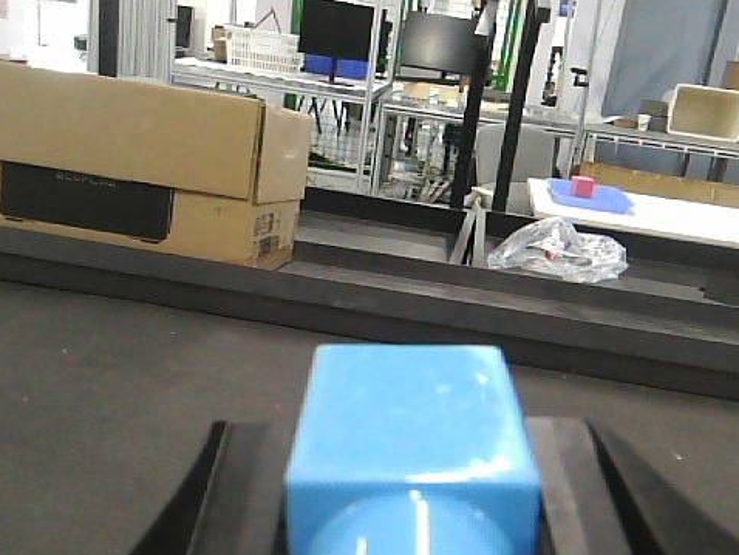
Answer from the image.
Operator: How far is the point at (614, 405) to the point at (2, 325)?
[A] 263 centimetres
[B] 138 centimetres
[C] 72 centimetres
[D] 502 centimetres
Robot: [C] 72 centimetres
Operator: Please report the distance between the lens and the point at (688, 379).
[A] 12 centimetres
[B] 24 centimetres
[C] 47 centimetres
[D] 94 centimetres
Robot: [D] 94 centimetres
Operator: How far is the point at (614, 405) from where the picture was taken?
[A] 145 centimetres
[B] 89 centimetres
[C] 236 centimetres
[D] 384 centimetres
Robot: [B] 89 centimetres
Operator: Tell me the distance between the camera and the point at (104, 138).
[A] 100 centimetres
[B] 217 centimetres
Robot: [A] 100 centimetres
Operator: Give me the range from the camera to the point at (44, 167).
[A] 64 centimetres
[B] 102 centimetres
Robot: [B] 102 centimetres
Operator: If I drew a straight line from the point at (20, 201) to the point at (688, 379), how long would it be?
[A] 88 centimetres
[B] 46 centimetres
Robot: [A] 88 centimetres
Operator: Compute the depth of the point at (20, 201) in camera coordinates.
[A] 190 centimetres
[B] 104 centimetres
Robot: [B] 104 centimetres
